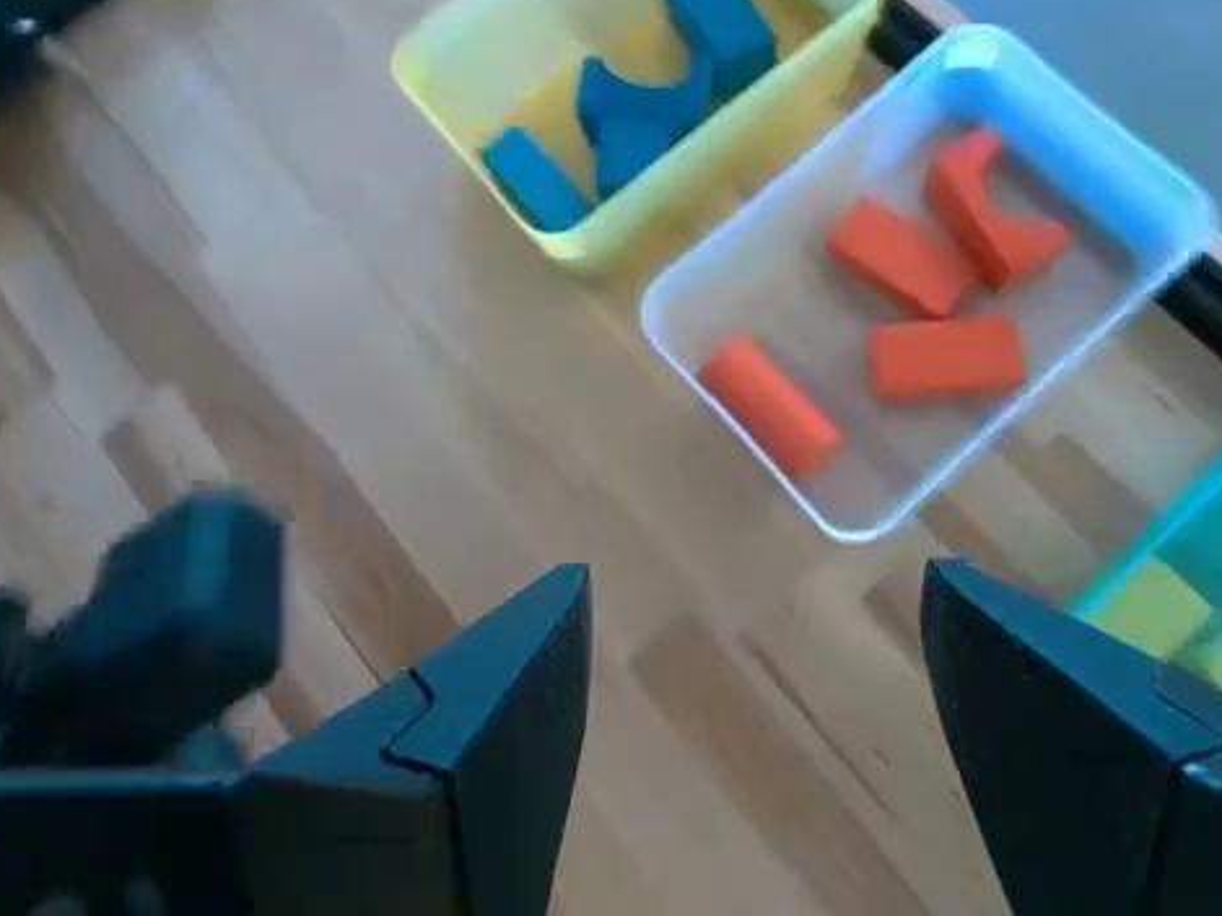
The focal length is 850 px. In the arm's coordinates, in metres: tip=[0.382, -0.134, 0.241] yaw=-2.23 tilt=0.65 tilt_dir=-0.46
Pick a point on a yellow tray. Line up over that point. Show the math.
Yellow tray: pixel (489, 58)
Going straight down, the gripper lands at: (801, 662)
Offset right in the picture ≈ -0.135 m
Offset up in the picture ≈ 0.275 m
Picture right, in the arm's axes = (cos(yaw), sin(yaw)) = (cos(-2.23), sin(-2.23)) = (-0.612, -0.790)
Picture up, in the arm's axes = (-sin(yaw), cos(yaw)) = (0.790, -0.612)
Move = offset right × picture right + offset up × picture up = -0.135 × (-0.612, -0.790) + 0.275 × (0.790, -0.612) = (0.300, -0.062) m
Goal = tip + move = (0.382, -0.134) + (0.300, -0.062) = (0.682, -0.196) m
Length of the move = √(0.300² + (-0.062)²) = 0.306 m
Lined up before the move (within 0.02 m)? 0.306 ≥ 0.02, so no
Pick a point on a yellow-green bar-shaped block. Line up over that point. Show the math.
Yellow-green bar-shaped block: pixel (1155, 613)
Going straight down, the gripper lands at: (801, 662)
Offset right in the picture ≈ 0.130 m
Offset up in the picture ≈ 0.015 m
Picture right, in the arm's axes = (cos(yaw), sin(yaw)) = (cos(-2.23), sin(-2.23)) = (-0.612, -0.790)
Picture up, in the arm's axes = (-sin(yaw), cos(yaw)) = (0.790, -0.612)
Move = offset right × picture right + offset up × picture up = 0.130 × (-0.612, -0.790) + 0.015 × (0.790, -0.612) = (-0.068, -0.112) m
Goal = tip + move = (0.382, -0.134) + (-0.068, -0.112) = (0.314, -0.246) m
Length of the move = √((-0.068)² + (-0.112)²) = 0.131 m
Lined up before the move (within 0.02 m)? 0.131 ≥ 0.02, so no
